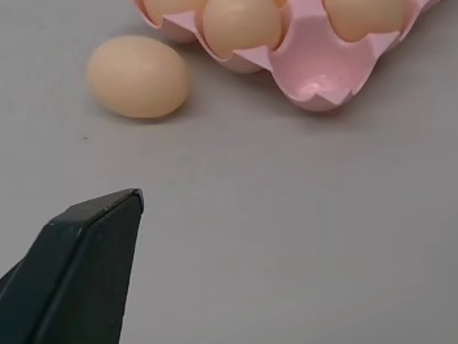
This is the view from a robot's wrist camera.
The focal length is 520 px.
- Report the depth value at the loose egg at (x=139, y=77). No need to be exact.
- I'd say 9 inches.
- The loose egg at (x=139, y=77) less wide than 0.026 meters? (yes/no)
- no
